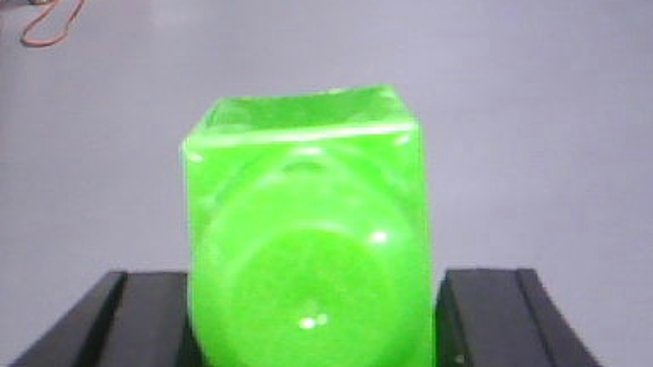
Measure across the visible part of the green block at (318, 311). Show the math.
True size: about 2.8 cm
Edge pixels: (190, 320), (434, 303)
Size in the image = sqrt((434 - 190)^2 + (320 - 303)^2) = 245 px
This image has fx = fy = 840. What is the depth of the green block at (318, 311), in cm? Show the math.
Depth = focal length * true size / size in the image = 840 * 2.8 / 245 = 9.6 cm
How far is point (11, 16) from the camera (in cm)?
221.6
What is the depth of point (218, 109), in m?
0.12
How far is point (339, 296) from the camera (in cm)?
9.0
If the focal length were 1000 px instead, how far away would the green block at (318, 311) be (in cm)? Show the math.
Depth = focal length * true size / size in the image = 1000 * 2.8 / 245 = 11.4 cm
